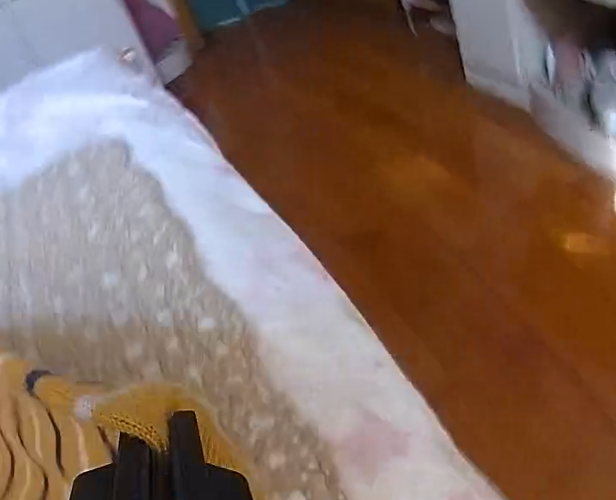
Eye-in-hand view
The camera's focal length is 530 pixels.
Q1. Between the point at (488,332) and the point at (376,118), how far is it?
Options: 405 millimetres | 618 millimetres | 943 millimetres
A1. 943 millimetres

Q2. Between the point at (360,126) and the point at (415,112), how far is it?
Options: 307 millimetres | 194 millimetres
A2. 194 millimetres

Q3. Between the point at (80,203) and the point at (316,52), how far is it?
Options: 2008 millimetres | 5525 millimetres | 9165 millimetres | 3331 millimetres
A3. 2008 millimetres

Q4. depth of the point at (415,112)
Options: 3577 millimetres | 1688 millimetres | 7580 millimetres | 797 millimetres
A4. 1688 millimetres

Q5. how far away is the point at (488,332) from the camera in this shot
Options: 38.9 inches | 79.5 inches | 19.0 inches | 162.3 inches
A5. 38.9 inches

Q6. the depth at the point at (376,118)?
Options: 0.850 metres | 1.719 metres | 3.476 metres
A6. 1.719 metres

